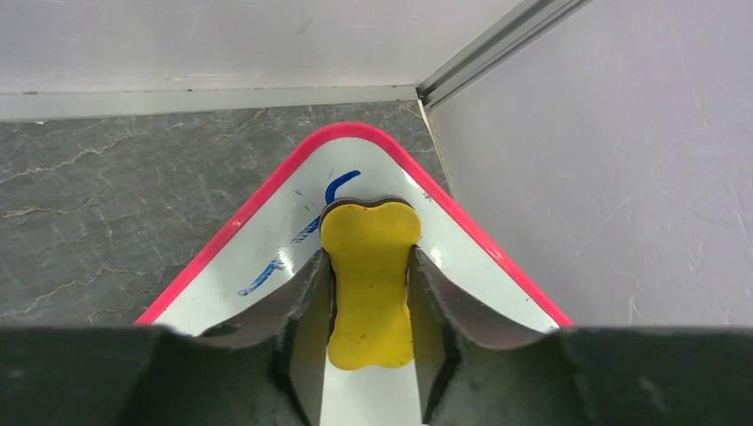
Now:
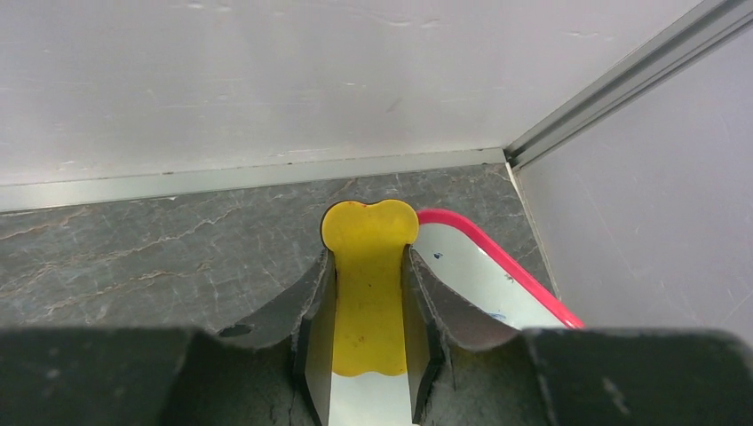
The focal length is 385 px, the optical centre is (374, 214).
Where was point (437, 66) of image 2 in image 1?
out of view
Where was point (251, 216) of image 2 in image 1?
[147, 145]
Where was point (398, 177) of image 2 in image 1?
[311, 109]
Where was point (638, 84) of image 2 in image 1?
[537, 23]
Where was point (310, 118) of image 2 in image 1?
[211, 33]
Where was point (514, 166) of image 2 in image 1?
[426, 104]
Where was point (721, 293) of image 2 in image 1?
[592, 214]
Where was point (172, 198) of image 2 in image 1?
[40, 122]
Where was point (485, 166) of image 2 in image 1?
[398, 102]
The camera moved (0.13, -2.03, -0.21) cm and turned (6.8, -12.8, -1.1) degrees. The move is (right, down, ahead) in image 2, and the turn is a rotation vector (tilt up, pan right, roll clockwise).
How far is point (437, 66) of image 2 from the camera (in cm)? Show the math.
In image 1: out of view, so can't triangulate
Estimated depth ≈ 29.0 cm
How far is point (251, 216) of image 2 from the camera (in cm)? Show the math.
In image 1: (147, 145)
Lens distortion: small
Corrected for the turn = (147, 145) rotated by (-6.8, 12.8, 1.1) degrees = (254, 193)
Parallax in y = 193 − 216 = -23 px
Pixels from centre = 193 − 214 = -21 px
Depth = (focal length × move down − pixels from centre × move ahead) ÷ parallax = (385 × (-2.03) − (-21) × (-0.21)) ÷ (-23) = (-781.55 − 4.41) ÷ (-23) = -785.96 ÷ (-23) = 34.2 cm
